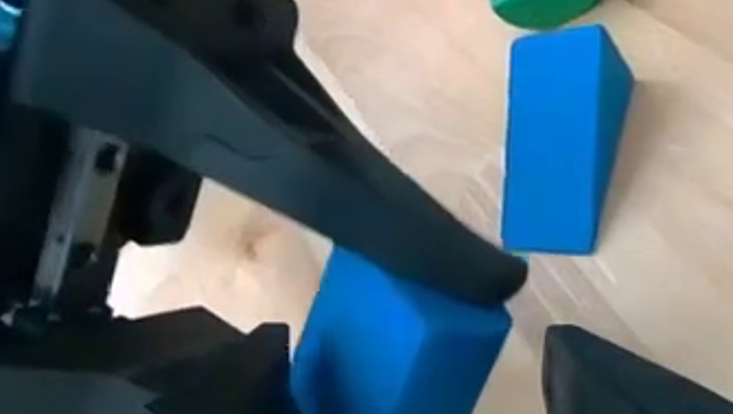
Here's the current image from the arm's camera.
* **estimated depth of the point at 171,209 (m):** 0.160
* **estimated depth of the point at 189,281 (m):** 0.317
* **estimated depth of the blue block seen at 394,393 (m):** 0.094
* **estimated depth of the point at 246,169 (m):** 0.105
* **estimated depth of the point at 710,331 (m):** 0.171
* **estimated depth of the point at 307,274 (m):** 0.271
